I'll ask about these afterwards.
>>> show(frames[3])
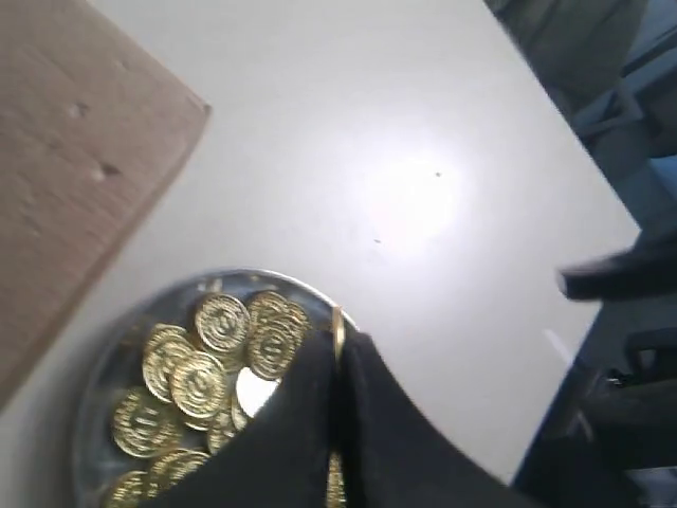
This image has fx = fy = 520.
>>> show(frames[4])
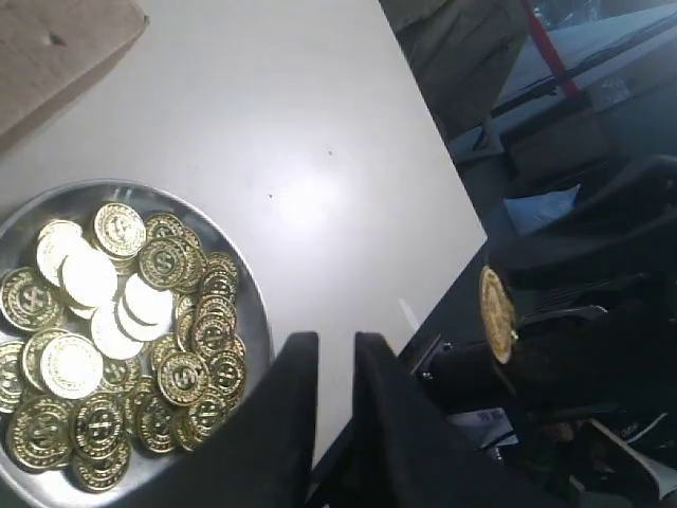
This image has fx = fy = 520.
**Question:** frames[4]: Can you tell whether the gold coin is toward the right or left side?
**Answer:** Left

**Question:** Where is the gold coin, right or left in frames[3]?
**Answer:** Left

